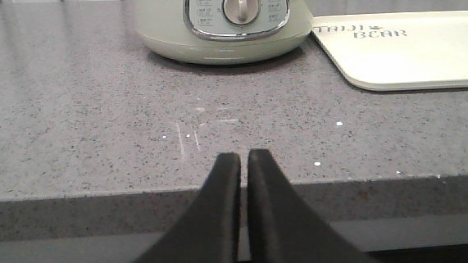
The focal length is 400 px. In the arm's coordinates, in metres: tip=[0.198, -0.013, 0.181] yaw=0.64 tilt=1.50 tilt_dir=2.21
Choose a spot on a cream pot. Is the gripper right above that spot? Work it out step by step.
Cream pot: pixel (220, 1)
Going straight down, the gripper lands: below the image
Error right in the image ≈ -0.017 m
Error up in the image ≈ 0.336 m
Image right, in the arm's axes = (cos(yaw), sin(yaw)) = (cos(0.64), sin(0.64)) = (0.802, 0.597)
Image up, in the arm's axes = (-sin(yaw), cos(yaw)) = (-0.597, 0.802)
Move = error right · image right + error up · image up = -0.017 · (0.802, 0.597) + 0.336 · (-0.597, 0.802) = (-0.214, 0.259) m
New position = tip + move = (0.198, -0.013) + (-0.214, 0.259) = (-0.016, 0.246) m
Distance to move = √((-0.214)² + 0.259²) = 0.336 m
Lined up (within 0.02 m)? 0.336 ≥ 0.02, so no
